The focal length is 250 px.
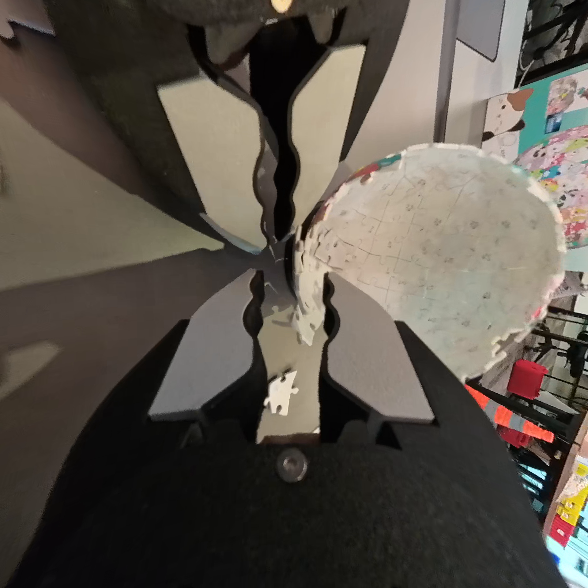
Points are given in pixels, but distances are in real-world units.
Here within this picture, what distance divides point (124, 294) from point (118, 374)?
0.148ft

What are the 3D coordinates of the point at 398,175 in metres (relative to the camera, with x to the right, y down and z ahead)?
(0.067, -0.075, 0.157)

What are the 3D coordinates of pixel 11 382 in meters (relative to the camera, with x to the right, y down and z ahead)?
(-0.128, 0.040, 0.112)

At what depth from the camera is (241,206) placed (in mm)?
101

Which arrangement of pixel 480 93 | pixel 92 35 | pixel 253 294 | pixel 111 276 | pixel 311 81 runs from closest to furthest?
pixel 92 35
pixel 311 81
pixel 253 294
pixel 111 276
pixel 480 93

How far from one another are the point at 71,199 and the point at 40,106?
35mm

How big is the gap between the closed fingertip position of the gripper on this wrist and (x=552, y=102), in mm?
337

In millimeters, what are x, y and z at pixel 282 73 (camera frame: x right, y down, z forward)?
(-4, -73, 81)

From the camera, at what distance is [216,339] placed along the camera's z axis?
8.3cm

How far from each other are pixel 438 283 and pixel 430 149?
0.102 metres

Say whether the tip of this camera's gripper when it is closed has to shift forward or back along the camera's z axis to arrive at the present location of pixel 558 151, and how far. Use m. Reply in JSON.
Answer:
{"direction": "forward", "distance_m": 0.111}

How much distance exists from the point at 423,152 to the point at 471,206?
0.182 ft

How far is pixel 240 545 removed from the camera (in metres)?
0.040

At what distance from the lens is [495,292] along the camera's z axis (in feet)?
0.494

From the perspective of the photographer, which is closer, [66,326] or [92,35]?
[92,35]

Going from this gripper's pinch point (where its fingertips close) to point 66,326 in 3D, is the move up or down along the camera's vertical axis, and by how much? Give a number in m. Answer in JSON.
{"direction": "down", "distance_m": 0.026}

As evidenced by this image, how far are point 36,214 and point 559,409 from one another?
4.884 meters

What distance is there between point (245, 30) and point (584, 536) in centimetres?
637.5

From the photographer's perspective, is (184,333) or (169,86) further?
(184,333)

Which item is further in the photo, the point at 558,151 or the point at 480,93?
the point at 480,93

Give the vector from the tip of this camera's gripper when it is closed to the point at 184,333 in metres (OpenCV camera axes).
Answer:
(-0.037, 0.024, -0.058)

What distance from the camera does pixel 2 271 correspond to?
0.337 ft

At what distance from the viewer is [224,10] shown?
52 mm

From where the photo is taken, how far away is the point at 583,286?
1519 millimetres

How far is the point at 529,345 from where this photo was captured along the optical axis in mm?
3547

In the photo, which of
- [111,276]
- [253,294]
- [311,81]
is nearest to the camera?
[311,81]

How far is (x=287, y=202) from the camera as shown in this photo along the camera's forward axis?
0.383 feet
